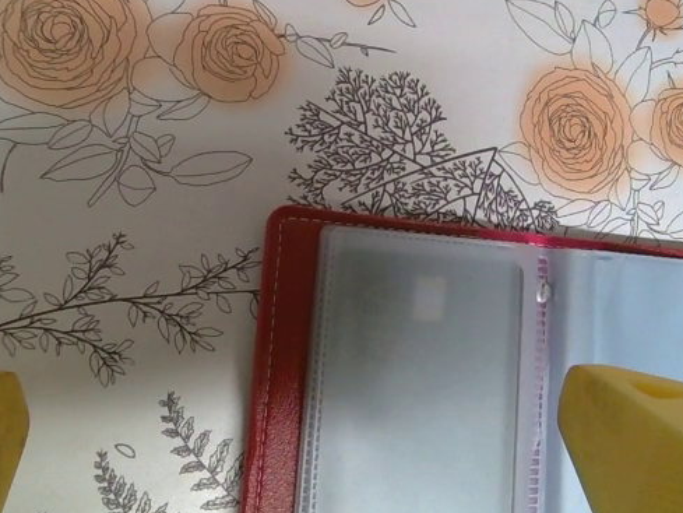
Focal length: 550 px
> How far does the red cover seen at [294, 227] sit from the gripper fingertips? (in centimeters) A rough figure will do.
5 cm
